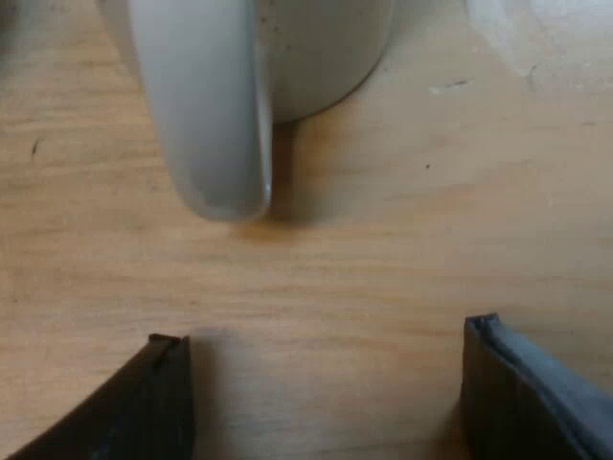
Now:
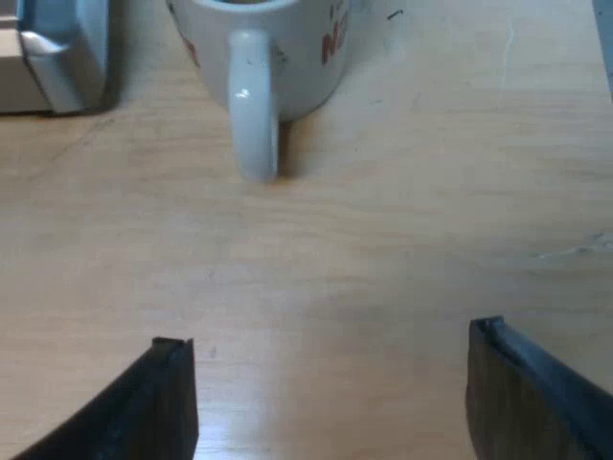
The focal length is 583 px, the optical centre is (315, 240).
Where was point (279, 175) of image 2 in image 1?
[273, 220]
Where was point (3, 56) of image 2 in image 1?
out of view
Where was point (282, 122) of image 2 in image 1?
[279, 121]
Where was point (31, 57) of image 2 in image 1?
out of view
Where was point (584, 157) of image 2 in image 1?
out of view
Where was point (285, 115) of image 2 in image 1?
[283, 102]
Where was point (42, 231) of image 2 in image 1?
out of view
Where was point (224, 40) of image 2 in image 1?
out of view
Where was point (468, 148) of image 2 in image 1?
out of view
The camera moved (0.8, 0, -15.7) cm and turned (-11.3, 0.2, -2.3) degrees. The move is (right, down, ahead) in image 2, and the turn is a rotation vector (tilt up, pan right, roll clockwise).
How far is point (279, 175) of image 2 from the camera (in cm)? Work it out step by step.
Match in image 1: (273, 220)
Lens distortion: small
Without the rotation = (273, 220) rotated by (11.3, -0.2, 2.3) degrees = (273, 101)
Disparity in y = 101 - 175 = -74 px
Pixels from centre = 101 - 240 = -139 px
Depth = (focal length × move down - pixels from centre × move ahead) / disparity = (583 × 0 - (-139) × (-15.7)) / (-74) = (0 - 2182.3) / (-74) = -2182.3 / (-74) = 29.5 cm
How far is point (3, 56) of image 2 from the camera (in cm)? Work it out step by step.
Match in image 1: out of view, so can't triangulate
Depth by eye ≈ 25.5 cm
